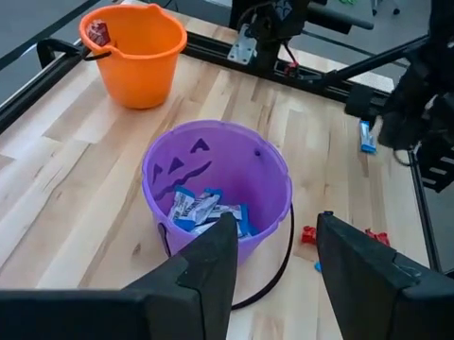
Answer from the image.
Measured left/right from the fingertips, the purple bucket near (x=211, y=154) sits 0.07 meters left.
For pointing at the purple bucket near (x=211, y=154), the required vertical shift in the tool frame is down.
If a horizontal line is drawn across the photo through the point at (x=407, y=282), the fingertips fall above it.
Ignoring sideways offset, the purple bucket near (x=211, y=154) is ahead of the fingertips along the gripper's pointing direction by 0.33 meters.
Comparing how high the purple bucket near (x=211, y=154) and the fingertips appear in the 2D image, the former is higher.
